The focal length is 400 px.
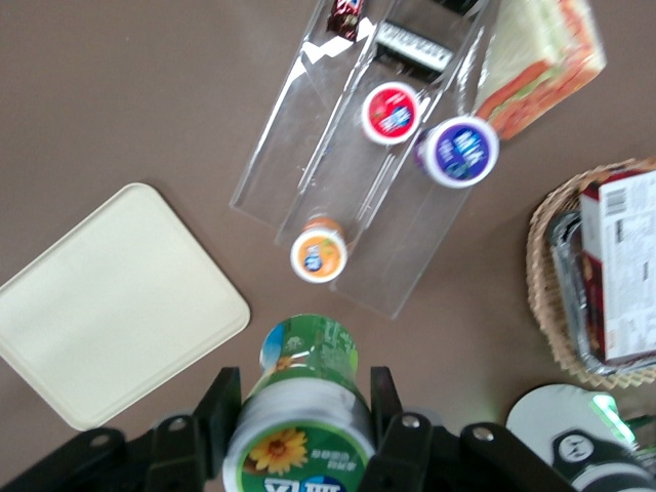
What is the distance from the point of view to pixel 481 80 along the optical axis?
14.02 inches

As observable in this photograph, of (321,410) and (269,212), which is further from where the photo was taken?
(269,212)

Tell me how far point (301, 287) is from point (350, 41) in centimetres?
34.1

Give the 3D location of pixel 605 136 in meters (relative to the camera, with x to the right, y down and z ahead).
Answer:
(0.363, -0.146, 0.520)

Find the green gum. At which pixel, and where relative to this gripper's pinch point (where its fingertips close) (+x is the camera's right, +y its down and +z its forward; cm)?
(301, 410), offset (0.0, 0.0, -2.7)

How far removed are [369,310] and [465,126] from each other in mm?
348

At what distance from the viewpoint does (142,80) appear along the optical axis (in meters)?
0.524

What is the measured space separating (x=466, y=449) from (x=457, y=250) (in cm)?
49.3

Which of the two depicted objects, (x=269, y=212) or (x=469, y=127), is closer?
(x=469, y=127)

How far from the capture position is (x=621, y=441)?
496 mm

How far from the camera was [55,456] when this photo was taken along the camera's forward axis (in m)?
0.094

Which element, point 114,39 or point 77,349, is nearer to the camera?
point 114,39

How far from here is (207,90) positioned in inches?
20.66

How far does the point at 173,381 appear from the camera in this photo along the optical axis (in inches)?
24.99

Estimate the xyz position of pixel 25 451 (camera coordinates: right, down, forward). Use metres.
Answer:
(-0.533, 0.356, 0.681)

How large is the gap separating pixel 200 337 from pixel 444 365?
382 mm

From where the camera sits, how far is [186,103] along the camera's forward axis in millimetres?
530

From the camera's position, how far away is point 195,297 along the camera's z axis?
597mm
